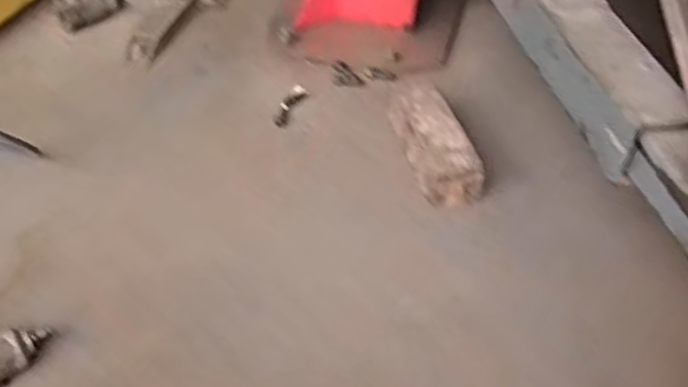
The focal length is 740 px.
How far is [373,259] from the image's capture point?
1135mm

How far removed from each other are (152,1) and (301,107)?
511mm

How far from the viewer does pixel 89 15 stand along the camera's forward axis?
1.555 metres

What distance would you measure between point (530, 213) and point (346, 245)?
325mm

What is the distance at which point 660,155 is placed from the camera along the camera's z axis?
0.909 metres

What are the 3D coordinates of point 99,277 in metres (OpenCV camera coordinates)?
(-0.364, 0.126, 1.076)

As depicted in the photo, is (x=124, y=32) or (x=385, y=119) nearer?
(x=385, y=119)

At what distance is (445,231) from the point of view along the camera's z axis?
1.190 metres

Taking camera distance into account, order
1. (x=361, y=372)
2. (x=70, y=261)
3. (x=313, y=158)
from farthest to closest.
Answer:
(x=313, y=158)
(x=70, y=261)
(x=361, y=372)

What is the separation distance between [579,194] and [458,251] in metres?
0.268

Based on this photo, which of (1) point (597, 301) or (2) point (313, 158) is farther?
(2) point (313, 158)

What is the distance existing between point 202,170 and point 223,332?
338 millimetres

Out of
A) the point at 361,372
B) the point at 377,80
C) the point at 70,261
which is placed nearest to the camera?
the point at 361,372

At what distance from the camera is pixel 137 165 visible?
1.245 meters

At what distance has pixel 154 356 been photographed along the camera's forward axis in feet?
3.246

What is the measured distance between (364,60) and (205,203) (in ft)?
1.669

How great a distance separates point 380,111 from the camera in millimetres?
1420

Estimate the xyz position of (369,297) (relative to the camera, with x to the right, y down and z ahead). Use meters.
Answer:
(0.037, 0.150, 1.079)

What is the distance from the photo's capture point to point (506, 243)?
1.201 meters

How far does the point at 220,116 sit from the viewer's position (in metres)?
1.375

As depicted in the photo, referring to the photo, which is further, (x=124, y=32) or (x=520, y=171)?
(x=124, y=32)

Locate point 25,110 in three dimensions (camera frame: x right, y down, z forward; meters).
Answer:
(-0.594, -0.155, 1.335)

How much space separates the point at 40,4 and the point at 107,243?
0.792 m
